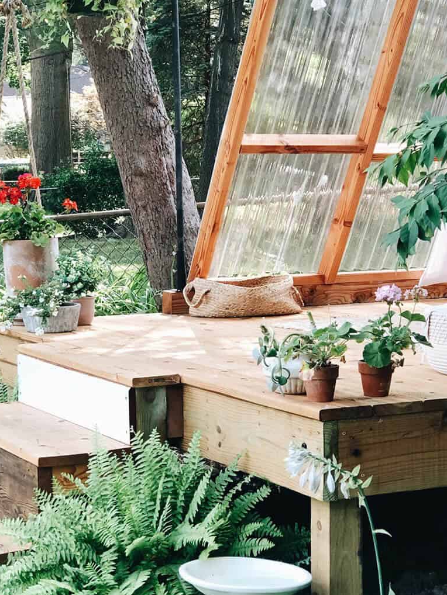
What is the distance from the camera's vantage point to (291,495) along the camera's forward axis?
3782 mm

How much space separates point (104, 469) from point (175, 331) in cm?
179

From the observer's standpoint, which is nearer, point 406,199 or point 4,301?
point 406,199

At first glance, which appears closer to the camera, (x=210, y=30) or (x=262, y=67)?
(x=262, y=67)

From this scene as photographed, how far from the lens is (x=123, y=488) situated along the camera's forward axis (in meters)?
3.02

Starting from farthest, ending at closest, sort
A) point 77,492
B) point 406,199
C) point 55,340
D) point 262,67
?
point 262,67, point 55,340, point 77,492, point 406,199

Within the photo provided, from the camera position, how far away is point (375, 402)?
2859mm

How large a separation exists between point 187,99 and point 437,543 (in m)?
10.7

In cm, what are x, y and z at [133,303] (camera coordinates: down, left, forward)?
(4, 58, 648)

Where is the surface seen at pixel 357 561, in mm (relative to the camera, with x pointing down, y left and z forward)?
(737, -376, 2843)

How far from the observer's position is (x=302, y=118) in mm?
5514

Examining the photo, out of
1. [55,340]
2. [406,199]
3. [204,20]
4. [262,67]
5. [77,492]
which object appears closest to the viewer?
[406,199]

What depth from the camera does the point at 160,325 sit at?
507 centimetres

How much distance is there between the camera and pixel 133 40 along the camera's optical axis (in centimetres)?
597

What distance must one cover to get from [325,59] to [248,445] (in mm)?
2879

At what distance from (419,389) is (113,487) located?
38.3 inches

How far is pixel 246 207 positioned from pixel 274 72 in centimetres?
76

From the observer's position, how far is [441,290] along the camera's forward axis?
19.8 feet

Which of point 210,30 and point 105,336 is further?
point 210,30

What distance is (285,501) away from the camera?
3757 millimetres

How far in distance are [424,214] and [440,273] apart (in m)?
3.63

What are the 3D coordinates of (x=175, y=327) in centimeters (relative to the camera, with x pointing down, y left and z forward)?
(15, 24, 499)

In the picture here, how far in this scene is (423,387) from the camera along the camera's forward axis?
3139mm
